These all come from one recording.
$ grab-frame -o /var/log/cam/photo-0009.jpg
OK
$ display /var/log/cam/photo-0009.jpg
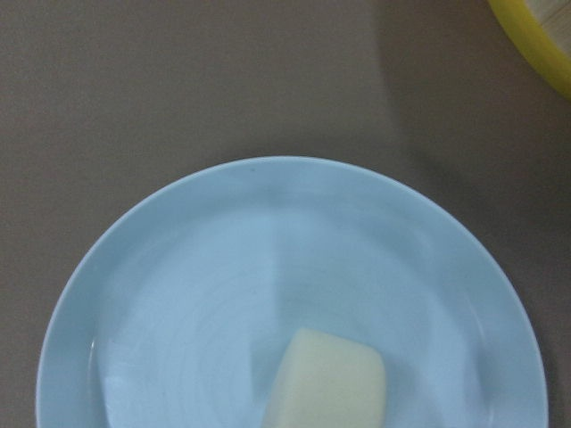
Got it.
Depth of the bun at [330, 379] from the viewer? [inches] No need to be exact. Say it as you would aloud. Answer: five inches
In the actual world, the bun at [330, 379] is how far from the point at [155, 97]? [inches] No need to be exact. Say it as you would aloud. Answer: five inches
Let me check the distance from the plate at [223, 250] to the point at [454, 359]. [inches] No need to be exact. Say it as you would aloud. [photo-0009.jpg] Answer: four inches
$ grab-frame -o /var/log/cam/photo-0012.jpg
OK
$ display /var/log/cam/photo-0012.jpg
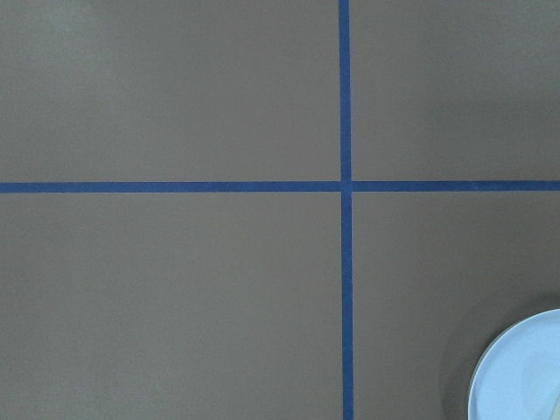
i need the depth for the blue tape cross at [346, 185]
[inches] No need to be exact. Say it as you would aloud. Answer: fifteen inches
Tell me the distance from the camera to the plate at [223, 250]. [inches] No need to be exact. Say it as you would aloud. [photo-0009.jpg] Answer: seven inches
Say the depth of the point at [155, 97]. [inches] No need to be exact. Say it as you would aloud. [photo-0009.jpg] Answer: seven inches
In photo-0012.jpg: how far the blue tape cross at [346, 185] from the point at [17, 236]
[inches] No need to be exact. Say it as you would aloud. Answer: twelve inches
